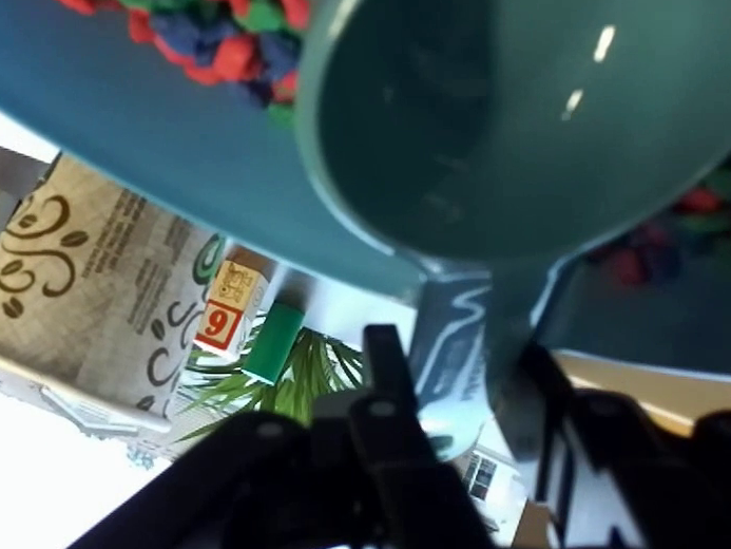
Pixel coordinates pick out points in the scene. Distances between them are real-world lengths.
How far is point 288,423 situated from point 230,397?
2.890ft

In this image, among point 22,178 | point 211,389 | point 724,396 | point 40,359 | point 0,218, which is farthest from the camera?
point 0,218

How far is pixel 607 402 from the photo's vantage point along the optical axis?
0.431 feet

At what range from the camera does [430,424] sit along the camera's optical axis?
0.159m

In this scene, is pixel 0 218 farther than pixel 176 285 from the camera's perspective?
Yes

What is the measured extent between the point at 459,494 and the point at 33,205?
0.663 ft

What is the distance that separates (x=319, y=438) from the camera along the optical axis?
0.126m

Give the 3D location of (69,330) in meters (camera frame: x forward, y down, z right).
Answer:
(0.231, 0.017, -0.091)

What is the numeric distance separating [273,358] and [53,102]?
1.524 feet

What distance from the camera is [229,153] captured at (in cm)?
15.3

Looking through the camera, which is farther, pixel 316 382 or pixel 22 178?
pixel 316 382

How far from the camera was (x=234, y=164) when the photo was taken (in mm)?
153

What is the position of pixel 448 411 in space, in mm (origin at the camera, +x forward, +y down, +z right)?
(156, 27, 16)

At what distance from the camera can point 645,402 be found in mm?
178

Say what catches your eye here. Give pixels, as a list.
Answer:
- teal scoop [533, 100]

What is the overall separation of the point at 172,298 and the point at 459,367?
136 mm

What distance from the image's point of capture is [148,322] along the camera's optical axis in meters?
0.246

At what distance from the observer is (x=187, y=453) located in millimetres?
112
